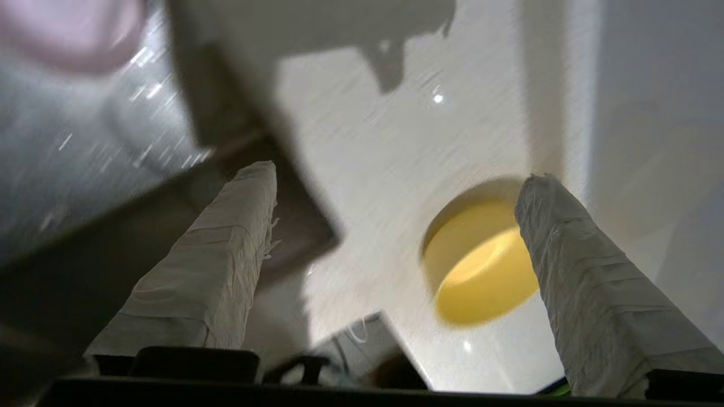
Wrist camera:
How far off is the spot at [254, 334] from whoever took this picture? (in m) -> Maybe 0.34 m.
